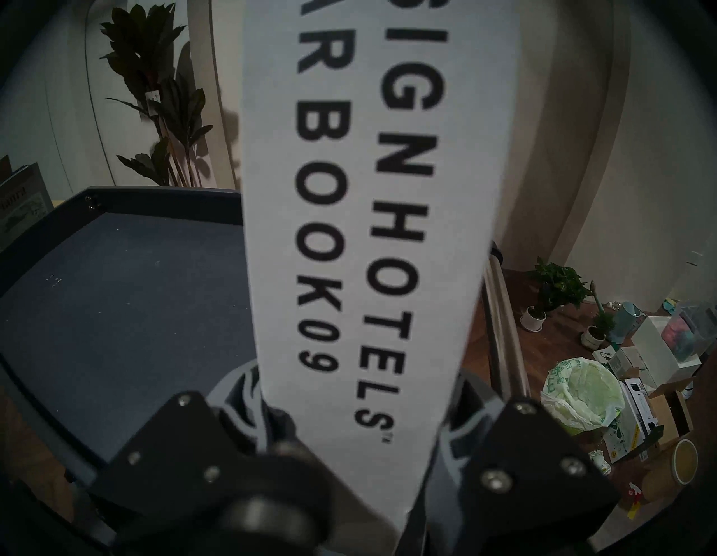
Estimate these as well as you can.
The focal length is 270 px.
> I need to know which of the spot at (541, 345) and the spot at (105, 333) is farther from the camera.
spot at (541, 345)
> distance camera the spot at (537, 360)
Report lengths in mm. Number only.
1169
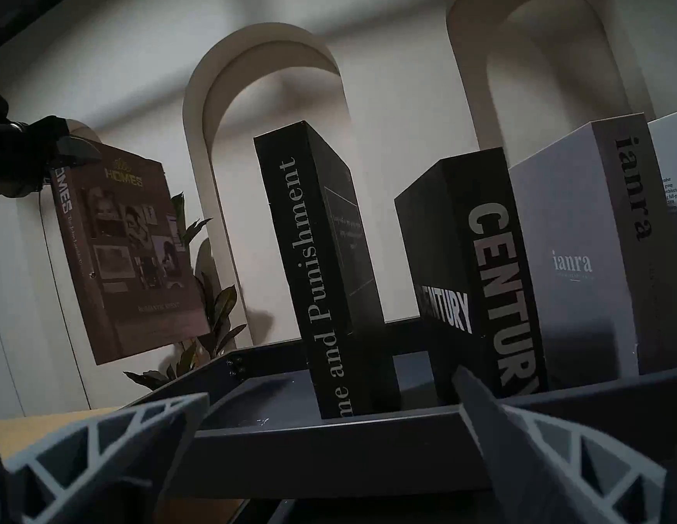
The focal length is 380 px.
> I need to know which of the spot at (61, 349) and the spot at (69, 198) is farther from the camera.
spot at (61, 349)
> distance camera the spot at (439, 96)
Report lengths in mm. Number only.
1594
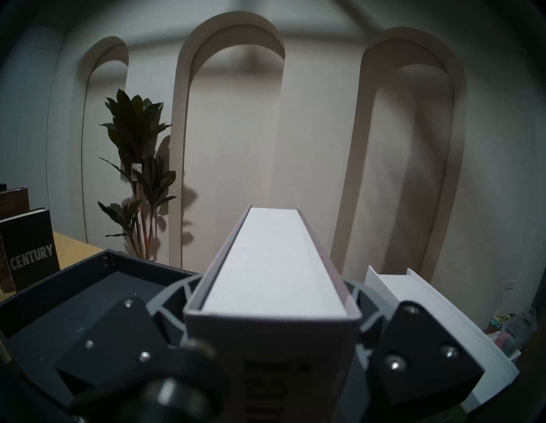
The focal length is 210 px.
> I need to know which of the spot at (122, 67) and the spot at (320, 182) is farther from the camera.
spot at (122, 67)
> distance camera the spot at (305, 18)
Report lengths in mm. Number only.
1174
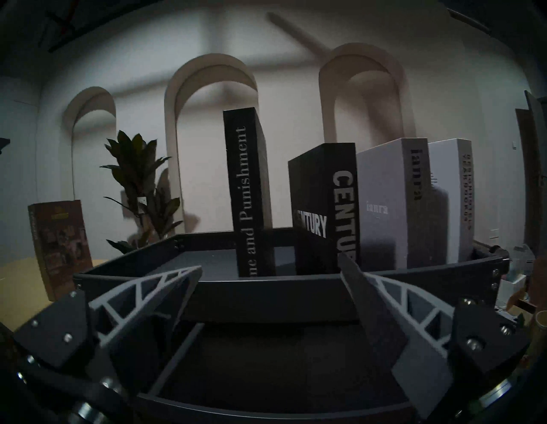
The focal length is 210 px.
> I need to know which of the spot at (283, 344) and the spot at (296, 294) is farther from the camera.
spot at (283, 344)
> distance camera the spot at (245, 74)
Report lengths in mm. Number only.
1755
